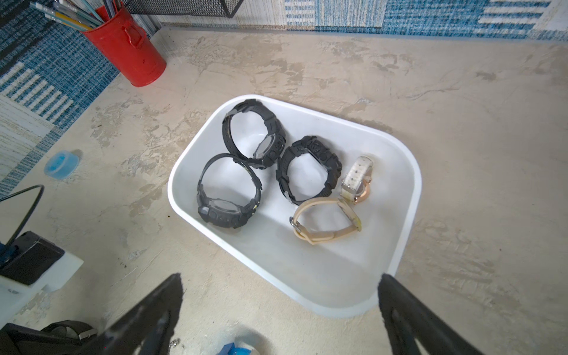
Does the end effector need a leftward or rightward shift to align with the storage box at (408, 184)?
right

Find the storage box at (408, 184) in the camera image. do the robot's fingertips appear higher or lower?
lower

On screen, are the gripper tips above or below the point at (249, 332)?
above

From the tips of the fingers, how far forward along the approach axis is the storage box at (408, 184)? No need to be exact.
0.10 metres

